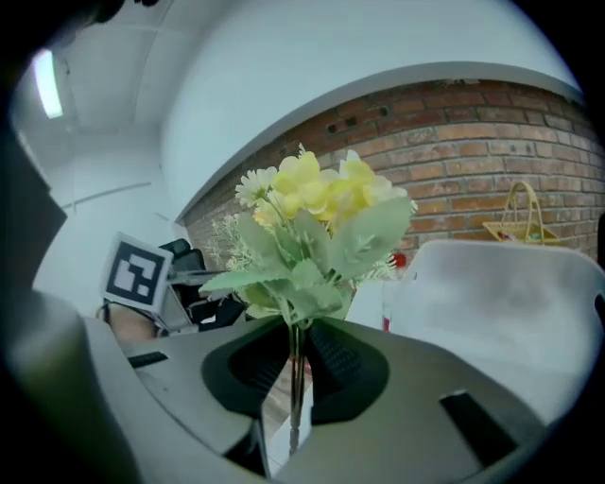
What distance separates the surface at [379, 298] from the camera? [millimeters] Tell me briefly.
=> The z-distance from the camera to the surface at [379, 298] is 429 mm.
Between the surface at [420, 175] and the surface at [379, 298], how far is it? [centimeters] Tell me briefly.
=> The straight-line distance between the surface at [379, 298] and the surface at [420, 175] is 41.8 cm.
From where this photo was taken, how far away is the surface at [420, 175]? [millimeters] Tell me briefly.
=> The surface at [420, 175] sits 346 mm from the camera.
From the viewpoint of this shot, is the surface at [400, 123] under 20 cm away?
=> no
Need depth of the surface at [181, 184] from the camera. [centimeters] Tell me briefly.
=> The surface at [181, 184] is at a depth of 106.1 cm.
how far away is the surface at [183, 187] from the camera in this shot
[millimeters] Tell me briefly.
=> The camera sees the surface at [183, 187] at a depth of 1029 mm.
